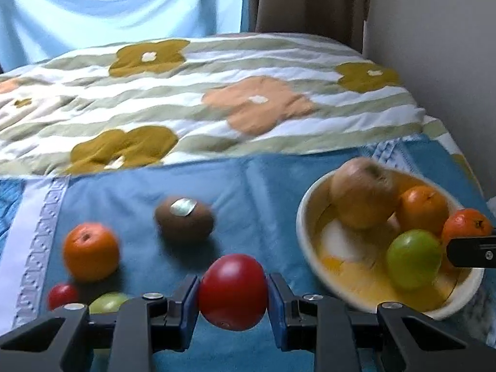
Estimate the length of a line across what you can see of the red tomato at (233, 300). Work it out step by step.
True size ≈ 3.1 cm
Endpoints: (233, 254), (233, 331)
Apparent size = 331 - 254 = 77 px
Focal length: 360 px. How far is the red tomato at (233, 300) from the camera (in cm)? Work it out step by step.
Depth = focal length * true size / apparent size = 360 * 3.1 / 77 = 14.5 cm
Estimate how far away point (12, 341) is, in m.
0.074
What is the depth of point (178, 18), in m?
1.478
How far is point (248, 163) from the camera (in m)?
0.454
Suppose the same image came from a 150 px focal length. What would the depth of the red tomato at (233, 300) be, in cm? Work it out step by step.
Depth = focal length * true size / apparent size = 150 * 3.1 / 77 = 6.0 cm
